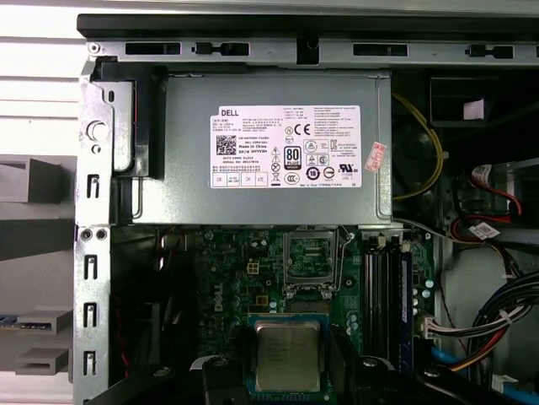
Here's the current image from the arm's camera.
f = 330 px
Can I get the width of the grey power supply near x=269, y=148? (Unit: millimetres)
About 77 mm.
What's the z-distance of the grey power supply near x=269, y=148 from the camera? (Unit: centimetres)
17.1 cm, roughly.
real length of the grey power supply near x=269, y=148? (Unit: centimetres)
My estimate is 11.6 cm.
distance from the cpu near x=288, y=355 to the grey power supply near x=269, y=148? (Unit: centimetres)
I'd say 10.0 cm.
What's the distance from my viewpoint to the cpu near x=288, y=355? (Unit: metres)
I'd estimate 0.151 m.
